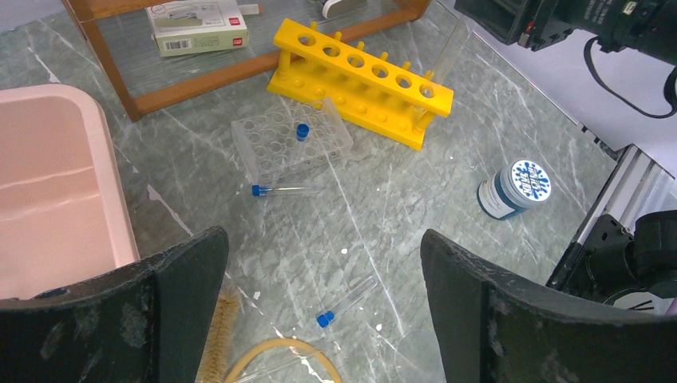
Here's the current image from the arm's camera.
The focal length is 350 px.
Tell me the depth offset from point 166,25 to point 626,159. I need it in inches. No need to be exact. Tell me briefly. The distance from the camera to point 626,159 exceeds that to point 166,25 by 7 in.
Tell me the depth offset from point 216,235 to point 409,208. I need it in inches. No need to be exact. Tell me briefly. The distance from the camera to point 409,208 exceeds that to point 216,235 by 13 in.
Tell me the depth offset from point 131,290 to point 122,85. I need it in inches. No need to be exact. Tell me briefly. The distance from the camera to point 122,85 exceeds that to point 131,290 by 11 in.
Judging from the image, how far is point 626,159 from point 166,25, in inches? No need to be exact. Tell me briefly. distance from point 626,159 to point 166,25 is roughly 30 in
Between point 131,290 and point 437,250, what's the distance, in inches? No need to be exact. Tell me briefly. A straight line from point 131,290 to point 437,250 would be 4 in long.
